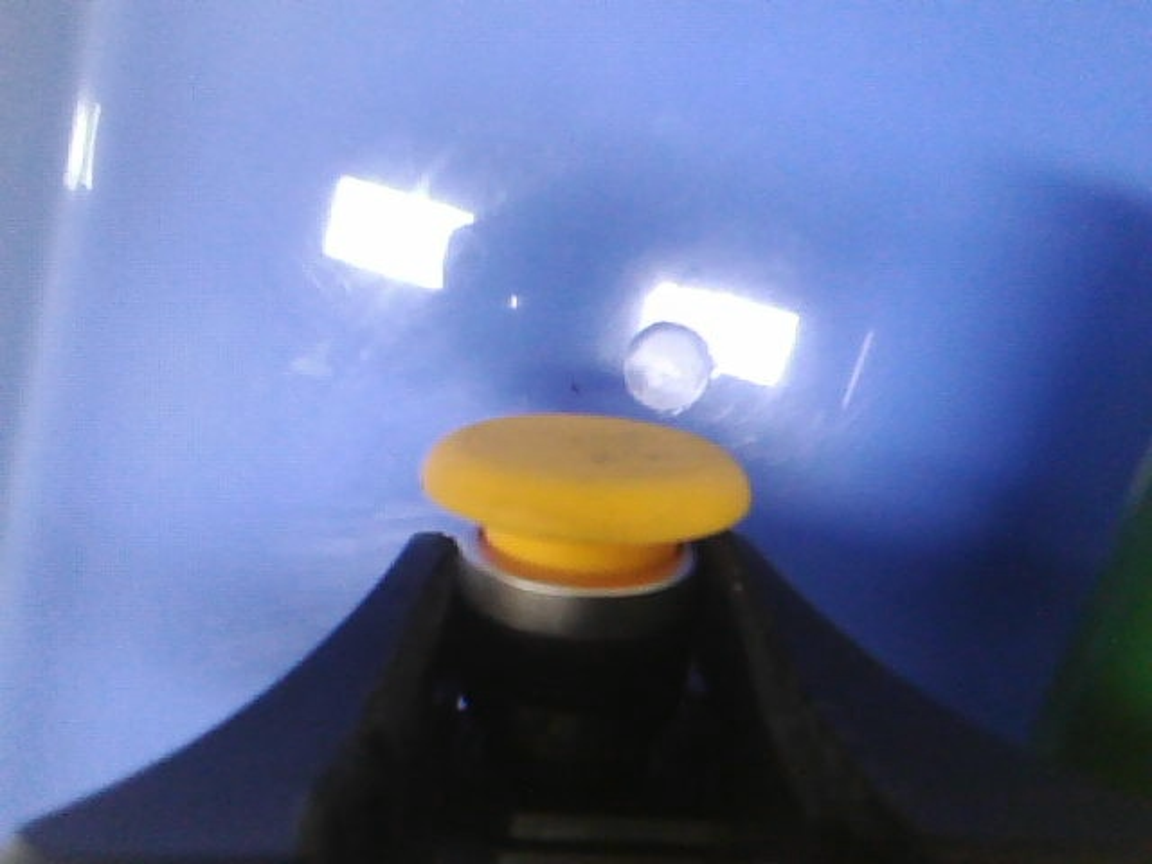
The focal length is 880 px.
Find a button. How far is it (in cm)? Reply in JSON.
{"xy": [585, 495], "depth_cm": 9.8}
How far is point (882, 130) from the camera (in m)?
0.14
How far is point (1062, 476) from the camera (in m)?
0.15
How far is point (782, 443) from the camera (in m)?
0.15
